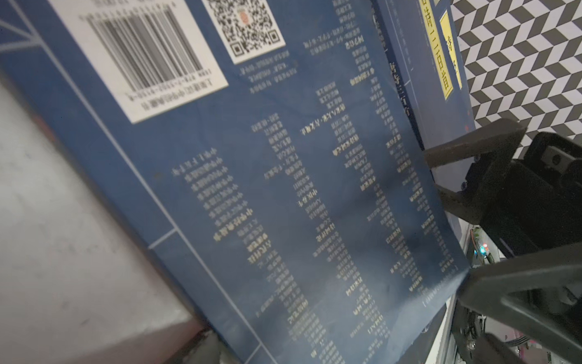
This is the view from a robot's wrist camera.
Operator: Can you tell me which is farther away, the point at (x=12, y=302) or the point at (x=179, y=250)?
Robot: The point at (x=179, y=250), by depth.
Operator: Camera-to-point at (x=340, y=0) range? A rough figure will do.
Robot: About 14 cm.
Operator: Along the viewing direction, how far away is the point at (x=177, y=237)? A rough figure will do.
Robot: That's 9 cm.
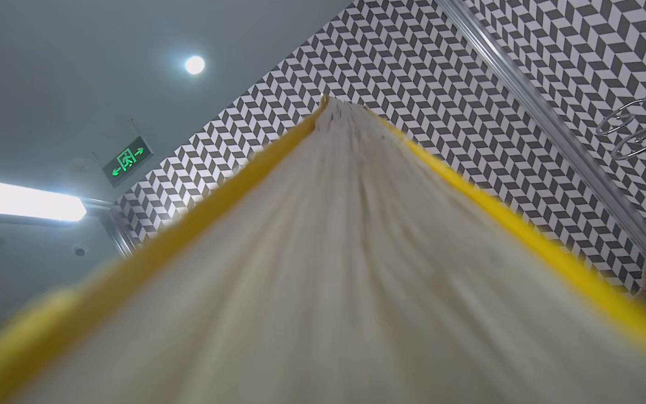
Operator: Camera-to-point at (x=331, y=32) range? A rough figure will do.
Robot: About 82 cm.
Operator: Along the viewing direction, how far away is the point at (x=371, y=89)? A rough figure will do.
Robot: That's 79 cm.
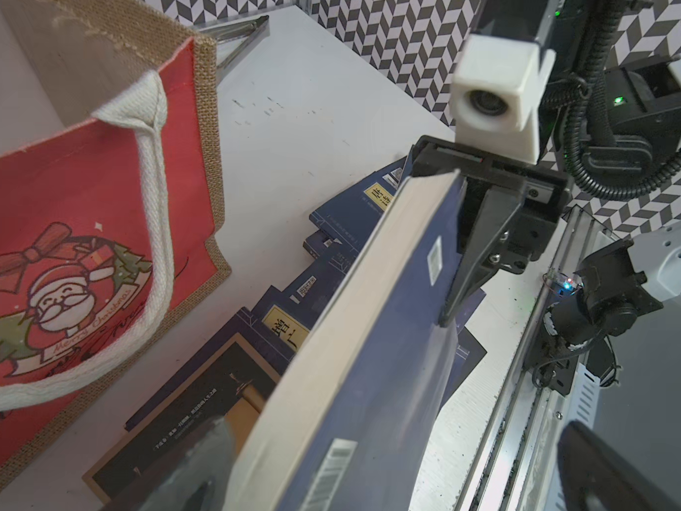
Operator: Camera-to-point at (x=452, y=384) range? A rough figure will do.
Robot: About 40 cm.
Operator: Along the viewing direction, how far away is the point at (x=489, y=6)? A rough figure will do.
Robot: That's 15 cm.
